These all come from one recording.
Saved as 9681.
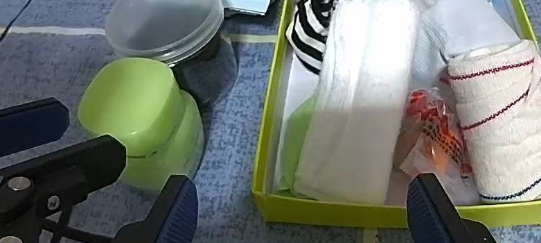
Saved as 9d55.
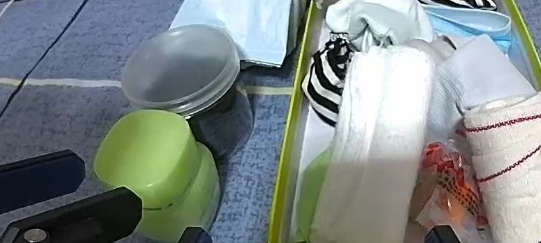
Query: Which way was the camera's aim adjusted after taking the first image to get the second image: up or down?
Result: up
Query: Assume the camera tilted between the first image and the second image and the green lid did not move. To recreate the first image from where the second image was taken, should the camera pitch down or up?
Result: down
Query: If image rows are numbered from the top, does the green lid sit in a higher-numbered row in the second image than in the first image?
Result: yes
